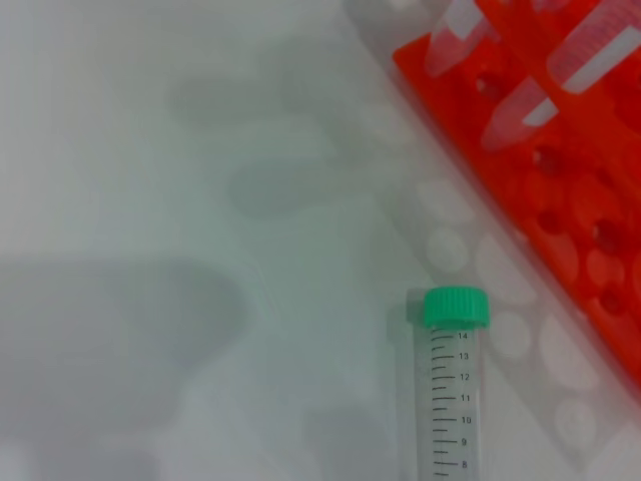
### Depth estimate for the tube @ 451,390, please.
182 mm

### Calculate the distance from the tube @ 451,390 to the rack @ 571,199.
92 mm

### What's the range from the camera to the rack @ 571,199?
226 mm

